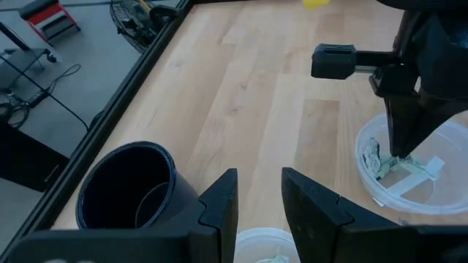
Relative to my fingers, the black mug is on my left.
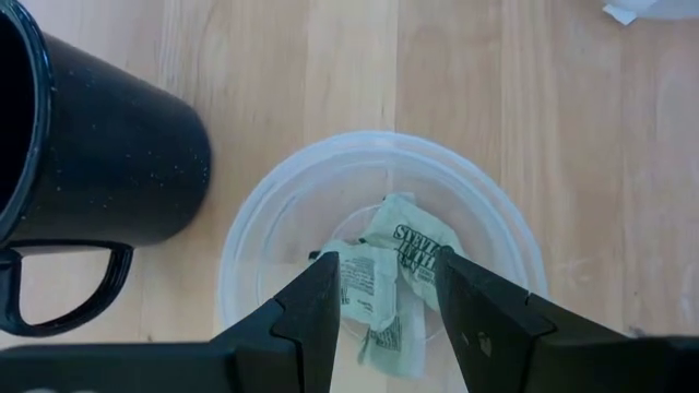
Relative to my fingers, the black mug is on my left.
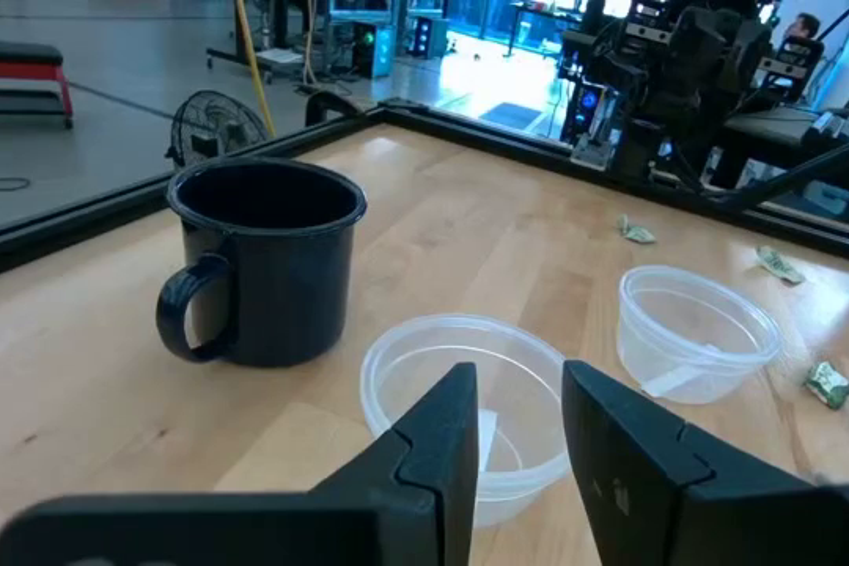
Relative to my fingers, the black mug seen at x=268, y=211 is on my left.
